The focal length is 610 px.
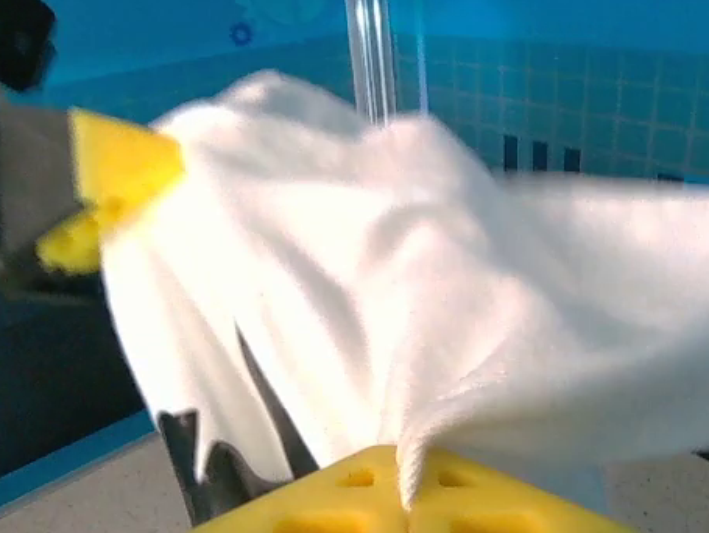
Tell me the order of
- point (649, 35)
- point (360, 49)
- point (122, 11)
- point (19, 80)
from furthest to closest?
point (360, 49) > point (122, 11) > point (649, 35) > point (19, 80)

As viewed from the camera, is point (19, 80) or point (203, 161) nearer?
point (203, 161)

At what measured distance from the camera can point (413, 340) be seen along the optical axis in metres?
0.114

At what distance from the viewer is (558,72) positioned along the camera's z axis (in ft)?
2.000

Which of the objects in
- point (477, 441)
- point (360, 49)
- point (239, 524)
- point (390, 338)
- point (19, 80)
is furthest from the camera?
point (360, 49)

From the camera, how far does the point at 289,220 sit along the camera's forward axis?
6.50 inches

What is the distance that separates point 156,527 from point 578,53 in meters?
0.632

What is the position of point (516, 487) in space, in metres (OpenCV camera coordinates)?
(0.020, 0.028, 0.075)

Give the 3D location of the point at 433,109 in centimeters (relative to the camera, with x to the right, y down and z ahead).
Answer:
(10.4, -20.5, 78.9)

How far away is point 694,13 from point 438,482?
54.0 centimetres

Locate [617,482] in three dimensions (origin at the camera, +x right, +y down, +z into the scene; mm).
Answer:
(265, 217, 598)

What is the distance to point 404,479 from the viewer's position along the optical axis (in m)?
0.077

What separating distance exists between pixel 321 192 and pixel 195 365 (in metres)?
0.055

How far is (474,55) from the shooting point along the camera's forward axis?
69.7 centimetres

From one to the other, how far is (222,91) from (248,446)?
0.662 meters

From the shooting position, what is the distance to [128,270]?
203 mm

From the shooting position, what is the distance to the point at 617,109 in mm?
568

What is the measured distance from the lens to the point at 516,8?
62.7 cm

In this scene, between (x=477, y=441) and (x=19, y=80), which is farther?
(x=19, y=80)

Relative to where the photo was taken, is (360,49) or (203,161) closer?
(203,161)

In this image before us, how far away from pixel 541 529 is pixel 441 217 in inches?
3.62

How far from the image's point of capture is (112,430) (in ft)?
2.567
